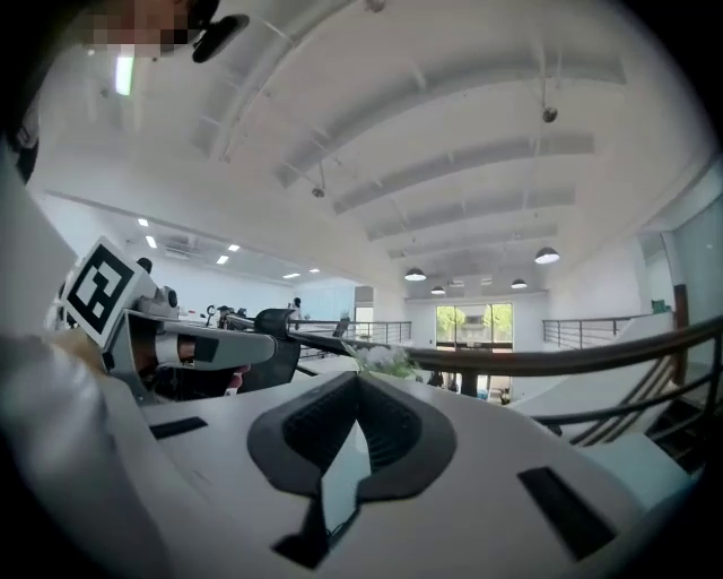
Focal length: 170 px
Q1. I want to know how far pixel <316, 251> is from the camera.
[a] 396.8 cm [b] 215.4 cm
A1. a

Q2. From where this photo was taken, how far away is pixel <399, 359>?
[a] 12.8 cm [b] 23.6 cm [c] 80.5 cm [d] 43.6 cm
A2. d

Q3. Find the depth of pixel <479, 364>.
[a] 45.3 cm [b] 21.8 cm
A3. a

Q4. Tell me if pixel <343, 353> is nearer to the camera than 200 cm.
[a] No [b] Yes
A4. b

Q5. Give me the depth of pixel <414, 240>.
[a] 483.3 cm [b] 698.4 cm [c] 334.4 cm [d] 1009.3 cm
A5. a

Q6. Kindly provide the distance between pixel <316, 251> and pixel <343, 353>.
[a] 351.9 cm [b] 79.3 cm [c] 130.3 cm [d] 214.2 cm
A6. a

